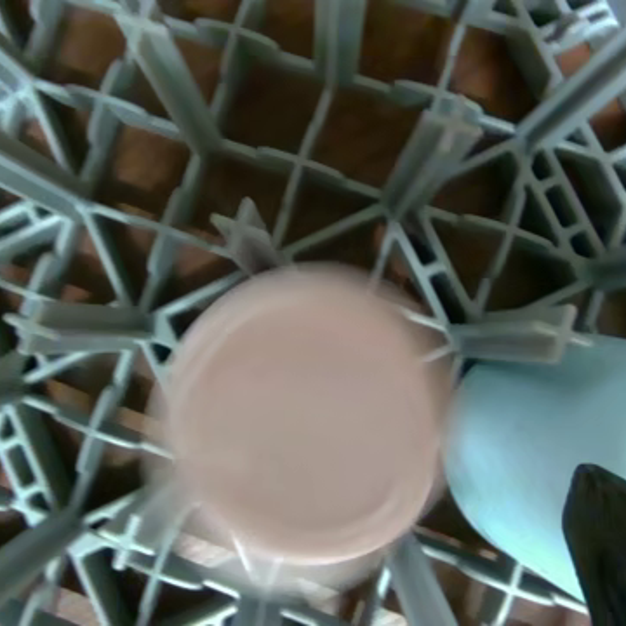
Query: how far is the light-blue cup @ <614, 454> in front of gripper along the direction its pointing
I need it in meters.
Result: 0.021 meters
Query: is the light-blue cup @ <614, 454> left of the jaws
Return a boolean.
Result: False
